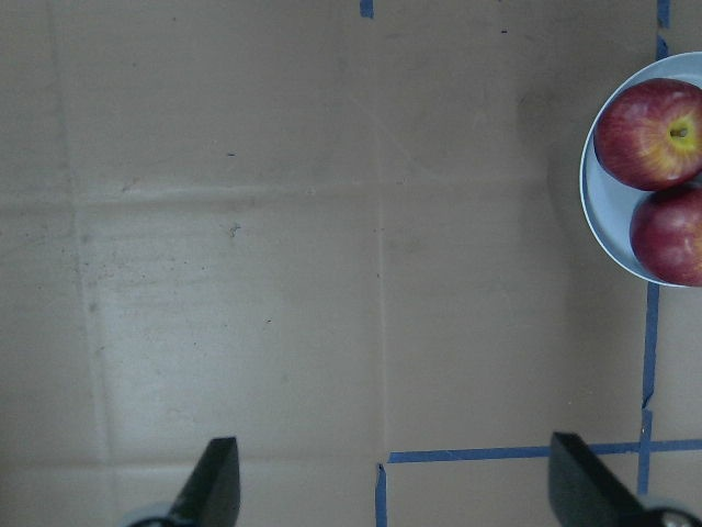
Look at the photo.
<question>Along the approach axis only, how far from the fingertips to the apple at [649, 126]?
1: 0.835 meters
2: 0.406 meters
3: 0.197 meters
4: 1.717 meters</question>
<answer>3</answer>
<question>the move, not forward, that aims the claw at the plate at [610, 202]?
1: left: 0.195 meters, then down: 0.084 meters
2: left: 0.195 meters, then up: 0.084 meters
3: right: 0.195 meters, then up: 0.084 meters
4: right: 0.195 meters, then down: 0.084 meters</question>
<answer>3</answer>
<question>gripper has to go right for the apple at [649, 126]?
1: Yes
2: No</question>
<answer>1</answer>
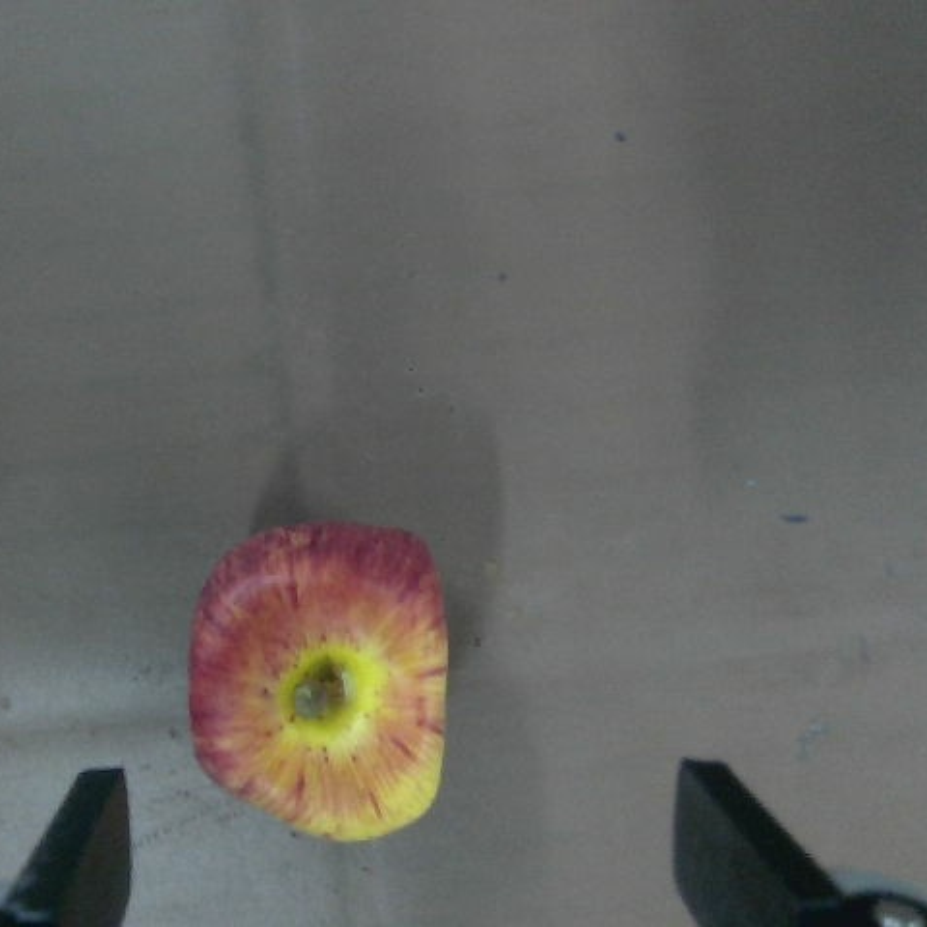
<question>Along the approach axis only, how far from the fingertips to the apple at [319, 622]?
1: 0.007 meters
2: 0.024 meters
3: 0.013 meters</question>
<answer>2</answer>
<question>the move, not forward, that aims the claw at the apple at [319, 622]?
1: left: 0.014 meters, then down: 0.025 meters
2: left: 0.014 meters, then up: 0.025 meters</question>
<answer>2</answer>
